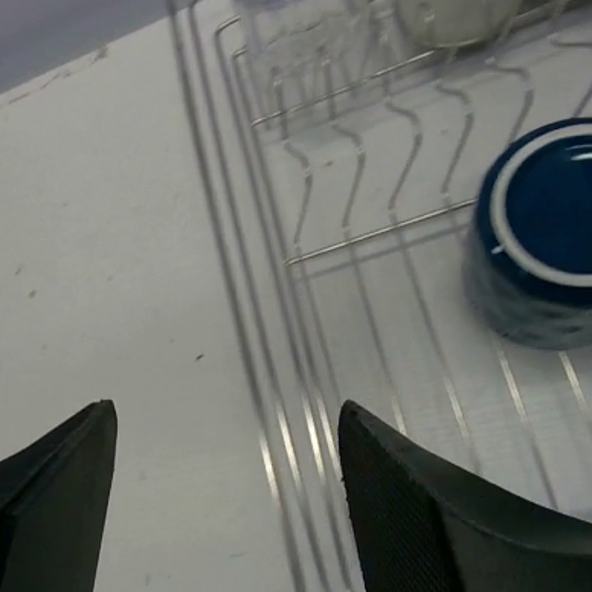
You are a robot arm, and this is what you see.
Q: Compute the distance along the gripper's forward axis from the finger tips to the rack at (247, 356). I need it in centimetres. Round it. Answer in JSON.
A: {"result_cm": 16}
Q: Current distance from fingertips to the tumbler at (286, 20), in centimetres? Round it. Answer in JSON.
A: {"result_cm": 27}
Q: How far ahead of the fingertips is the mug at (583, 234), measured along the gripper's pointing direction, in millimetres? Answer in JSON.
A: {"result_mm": 100}
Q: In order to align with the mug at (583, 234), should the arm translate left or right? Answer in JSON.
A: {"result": "right"}
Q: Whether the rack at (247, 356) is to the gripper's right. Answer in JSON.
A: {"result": true}
